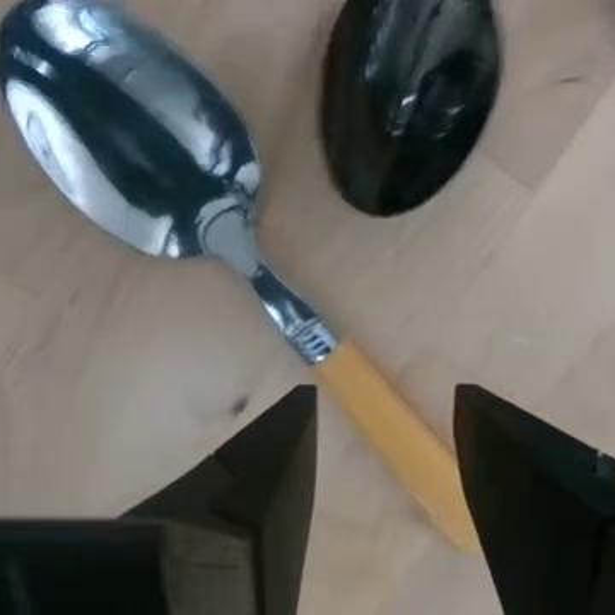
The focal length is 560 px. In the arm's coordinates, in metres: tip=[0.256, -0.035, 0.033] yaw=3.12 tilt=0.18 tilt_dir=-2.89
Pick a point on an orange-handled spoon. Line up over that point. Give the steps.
Orange-handled spoon: pixel (149, 156)
Spot straight below the gripper: (343, 332)
Error right in the picture: about -0.044 m
Error up in the picture: about 0.046 m
Picture right, in the arm's axes = (cos(yaw), sin(yaw)) = (cos(3.12), sin(3.12)) = (-1.000, 0.022)
Picture up, in the arm's axes = (-sin(yaw), cos(yaw)) = (-0.022, -1.000)
Move = error right * picture right + error up * picture up = -0.044 * (-1.000, 0.022) + 0.046 * (-0.022, -1.000) = (0.043, -0.047) m
Target = tip + move = (0.256, -0.035) + (0.043, -0.047) = (0.299, -0.082) m
Distance to move = sqrt(0.043^2 + (-0.047)^2) = 0.064 m
Already lined up (within 0.02 m)? 0.064 >= 0.02, so no
